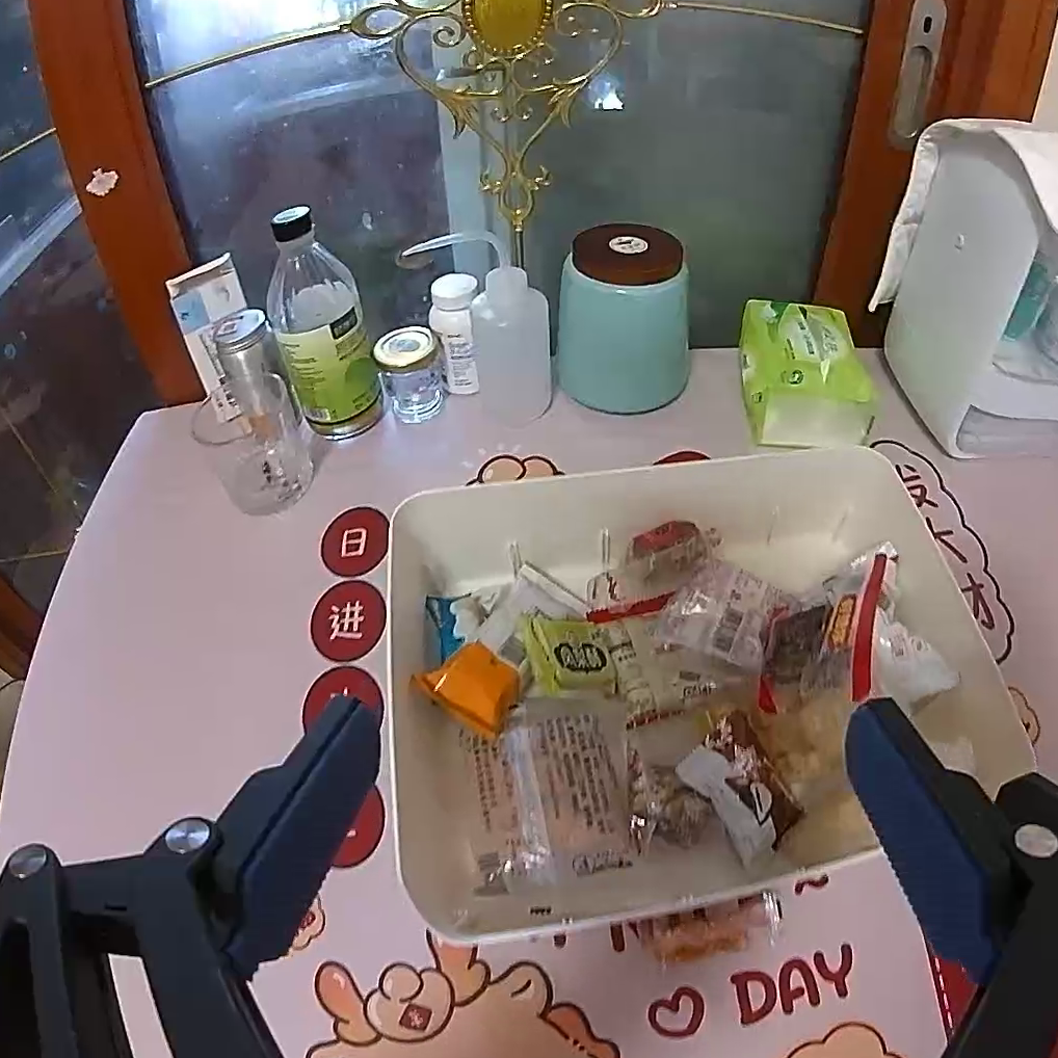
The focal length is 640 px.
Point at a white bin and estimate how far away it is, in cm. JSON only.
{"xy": [641, 479], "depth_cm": 37.3}
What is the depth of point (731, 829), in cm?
29.9
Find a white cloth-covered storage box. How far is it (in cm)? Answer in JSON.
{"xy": [1041, 318], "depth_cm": 41.5}
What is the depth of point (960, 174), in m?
0.38
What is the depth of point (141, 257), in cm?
40.7
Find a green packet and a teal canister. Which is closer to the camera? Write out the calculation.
Green packet: at (574, 656), depth ≈ 34.7 cm
Teal canister: at (623, 318), depth ≈ 45.1 cm
Depths: 34.7 < 45.1
Closer to the camera: green packet
